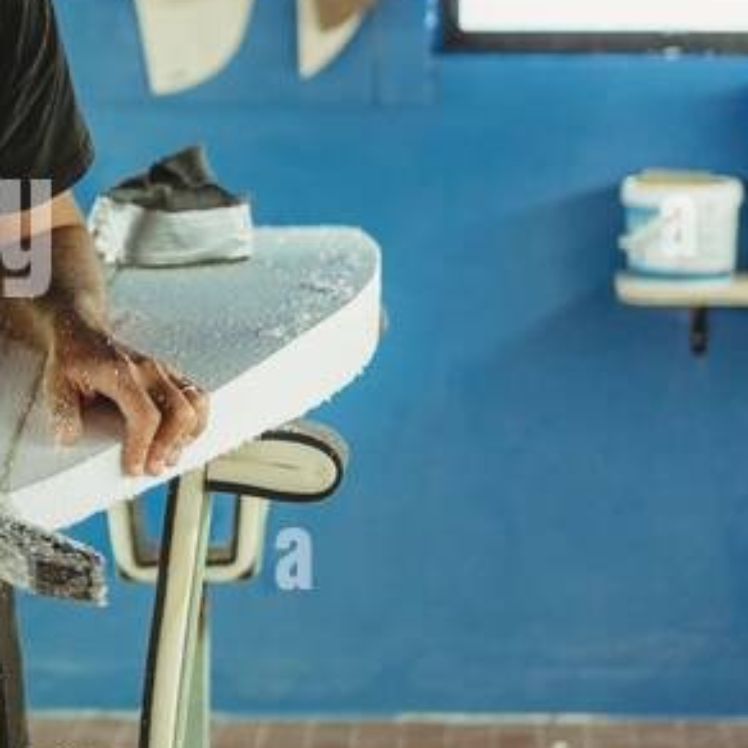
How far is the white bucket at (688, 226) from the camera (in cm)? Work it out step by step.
Edges: (619, 225), (741, 225)
Physical size ≈ 21.5 cm
Apparent size = 741 - 619 = 122 px
Focal length ≈ 3320 px
Depth = focal length × physical size / apparent size = 3320 × 21.5 / 122 = 585.1 cm
